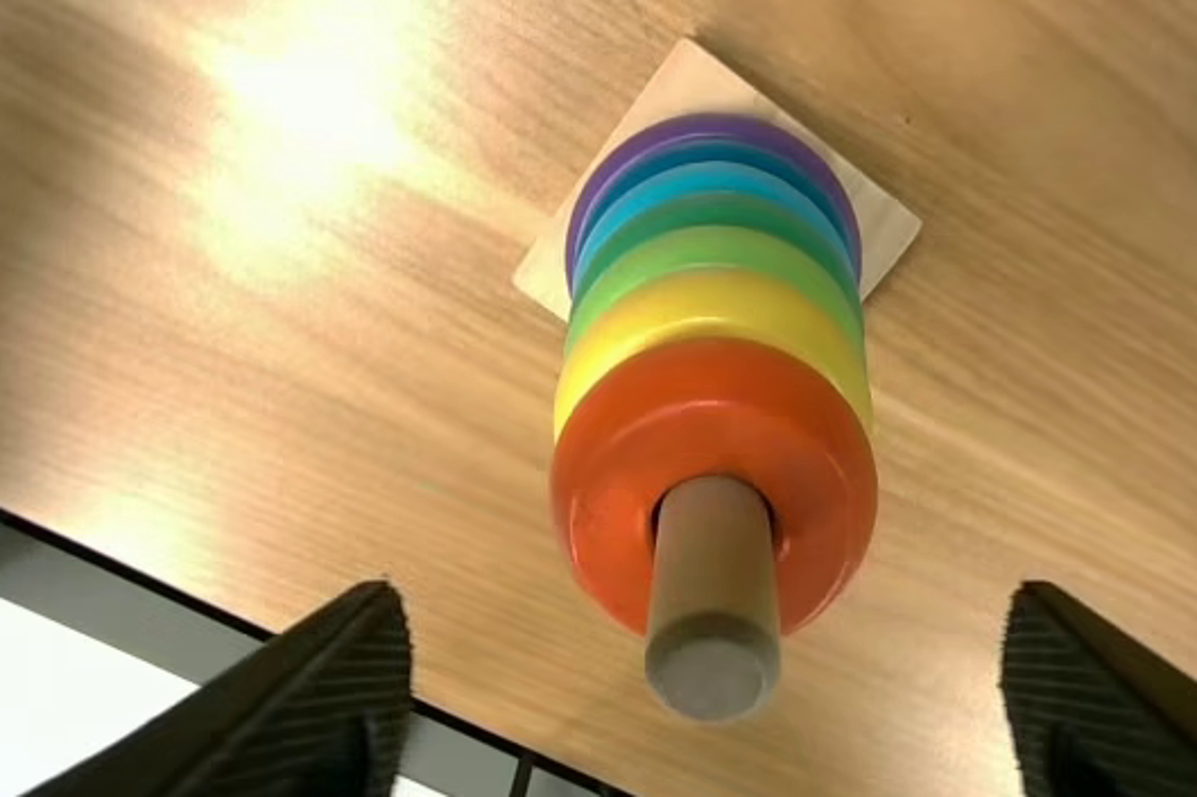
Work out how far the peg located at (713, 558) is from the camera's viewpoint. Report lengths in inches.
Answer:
Around 3.9 in
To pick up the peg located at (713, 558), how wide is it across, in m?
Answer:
Around 0.014 m
